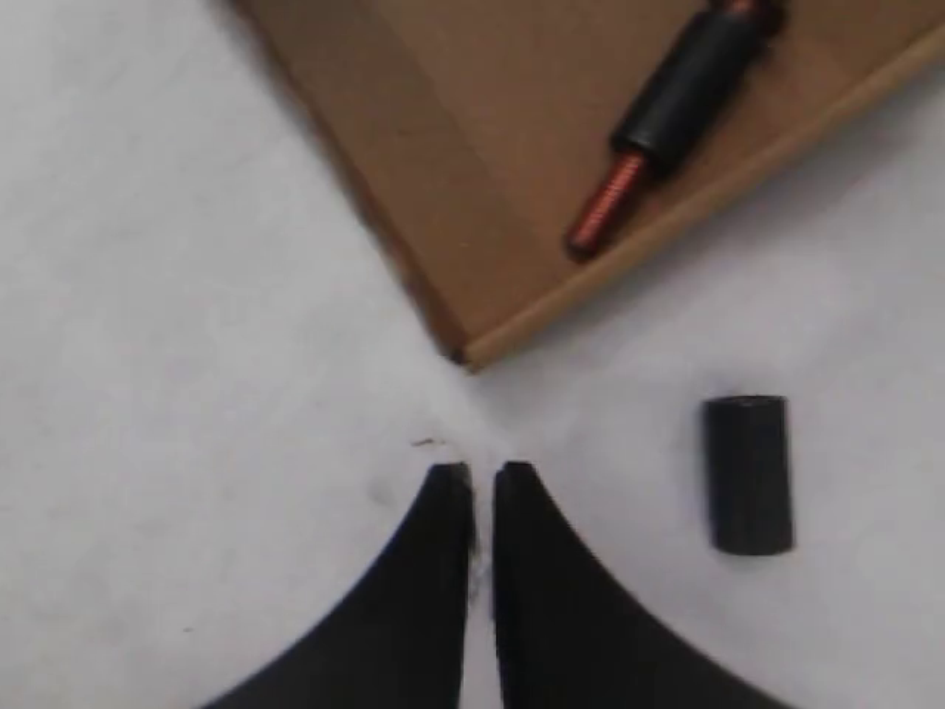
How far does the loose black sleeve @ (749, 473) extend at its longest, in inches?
I make the loose black sleeve @ (749, 473) about 1.4 in.
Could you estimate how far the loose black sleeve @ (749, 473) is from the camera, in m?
0.164 m.
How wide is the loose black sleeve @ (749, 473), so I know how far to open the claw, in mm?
Roughly 20 mm.
